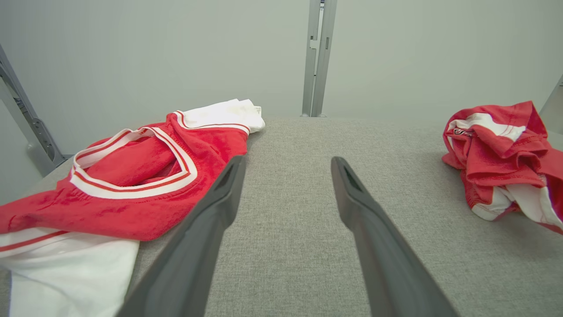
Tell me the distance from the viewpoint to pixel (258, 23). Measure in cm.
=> 65.1 centimeters
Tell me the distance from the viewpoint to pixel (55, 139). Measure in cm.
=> 82.8 centimeters
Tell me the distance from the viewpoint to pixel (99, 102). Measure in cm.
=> 75.8 centimeters
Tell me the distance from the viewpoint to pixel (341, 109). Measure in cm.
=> 80.9 centimeters
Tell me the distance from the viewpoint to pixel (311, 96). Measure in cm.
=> 78.0 centimeters
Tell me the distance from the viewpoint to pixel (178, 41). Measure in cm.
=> 66.8 centimeters
